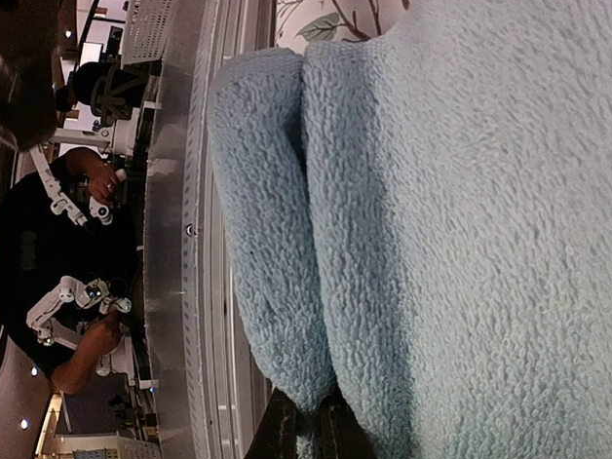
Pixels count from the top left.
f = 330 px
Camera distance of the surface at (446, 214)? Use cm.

6.5

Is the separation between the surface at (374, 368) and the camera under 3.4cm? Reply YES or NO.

NO

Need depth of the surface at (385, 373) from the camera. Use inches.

2.8

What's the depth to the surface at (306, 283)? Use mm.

82

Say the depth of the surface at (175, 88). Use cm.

40.6

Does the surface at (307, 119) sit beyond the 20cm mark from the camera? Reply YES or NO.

NO

